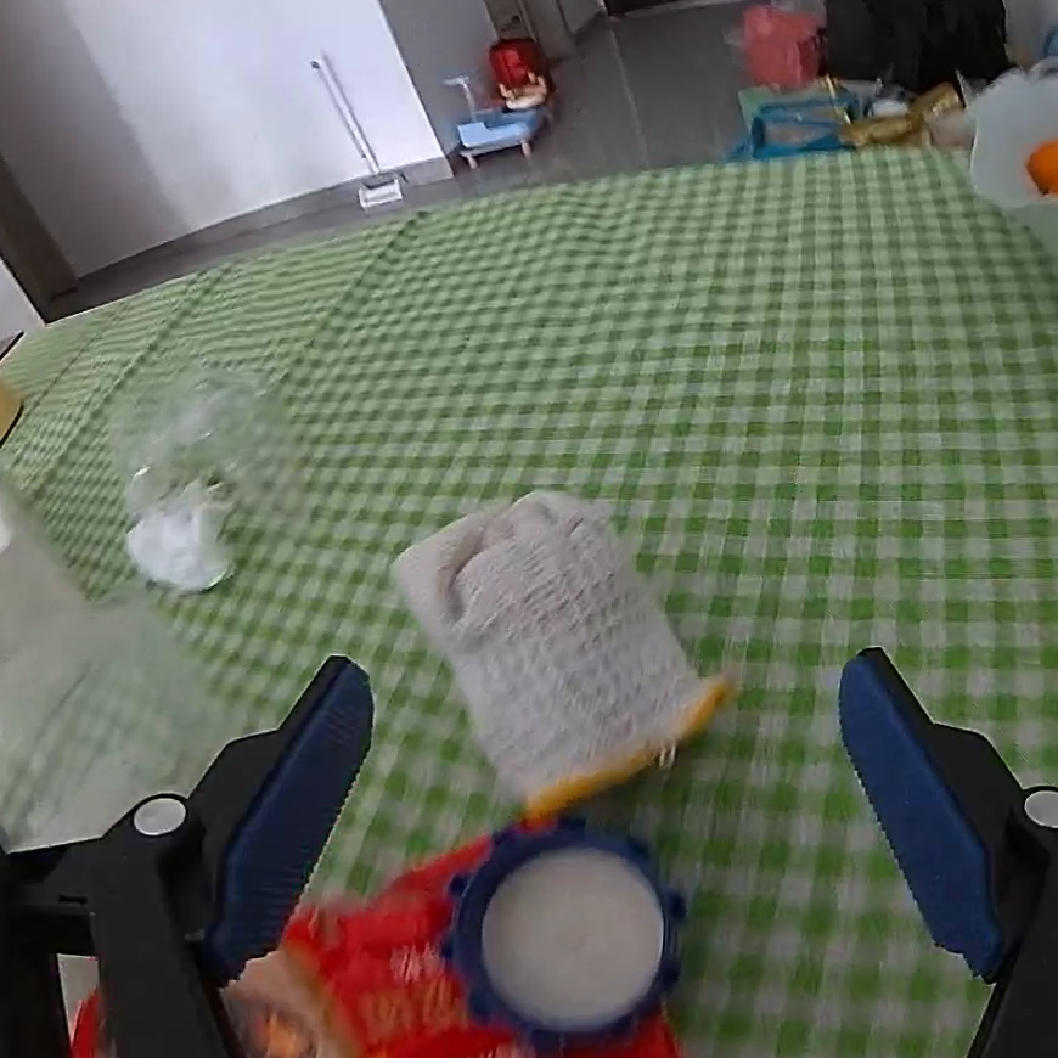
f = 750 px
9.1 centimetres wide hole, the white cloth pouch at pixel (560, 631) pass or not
yep

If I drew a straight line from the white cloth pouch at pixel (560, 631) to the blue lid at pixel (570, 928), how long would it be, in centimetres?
Straight line: 6.6 centimetres.

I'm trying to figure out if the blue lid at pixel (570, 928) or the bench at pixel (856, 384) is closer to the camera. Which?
The blue lid, by the look of it.

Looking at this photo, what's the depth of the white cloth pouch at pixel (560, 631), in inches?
Depth: 6.4 inches.

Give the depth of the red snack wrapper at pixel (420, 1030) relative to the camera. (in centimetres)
Somewhere near 12.6 centimetres.

